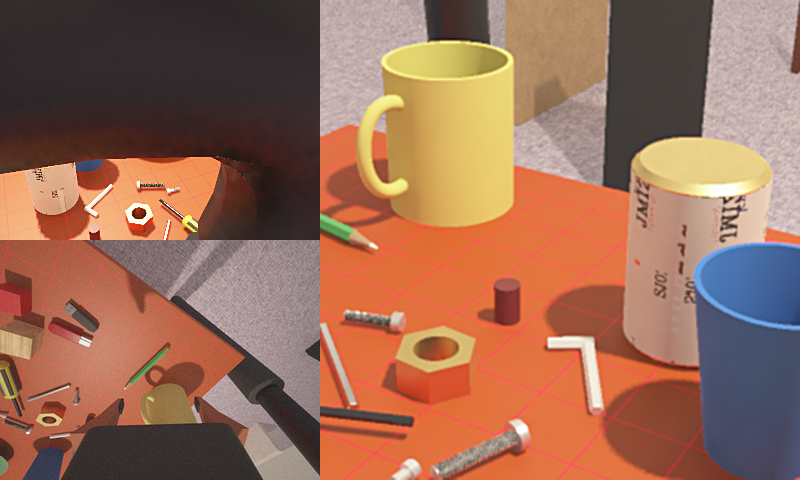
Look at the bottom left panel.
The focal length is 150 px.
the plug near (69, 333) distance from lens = 20.6 cm
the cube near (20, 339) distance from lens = 18.0 cm
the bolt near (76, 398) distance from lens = 28.0 cm
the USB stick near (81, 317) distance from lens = 19.8 cm
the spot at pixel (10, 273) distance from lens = 16.9 cm
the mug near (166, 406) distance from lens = 26.5 cm
